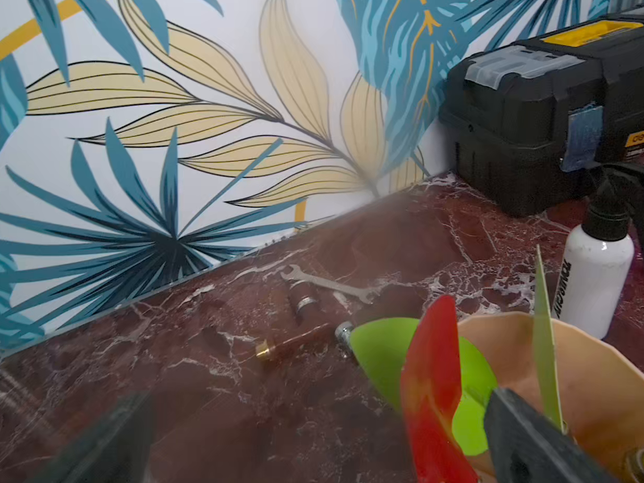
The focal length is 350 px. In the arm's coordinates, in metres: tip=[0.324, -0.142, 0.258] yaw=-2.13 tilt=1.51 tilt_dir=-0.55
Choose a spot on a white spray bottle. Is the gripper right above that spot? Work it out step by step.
White spray bottle: at (593, 274)
Going straight down, the gripper lands: below the image
Offset right in the image ≈ 0.221 m
Offset up in the image ≈ 0.181 m
Image right, in the arm's axes = (cos(yaw), sin(yaw)) = (cos(-2.13), sin(-2.13)) = (-0.531, -0.848)
Image up, in the arm's axes = (-sin(yaw), cos(yaw)) = (0.848, -0.531)
Move = offset right × image right + offset up × image up = 0.221 × (-0.531, -0.848) + 0.181 × (0.848, -0.531) = (0.036, -0.284) m
Target = tip + move = (0.324, -0.142) + (0.036, -0.284) = (0.360, -0.426) m
Length of the move = √(0.036² + (-0.284)²) = 0.286 m
Lined up (within 0.02 m)? 0.286 ≥ 0.02, so no
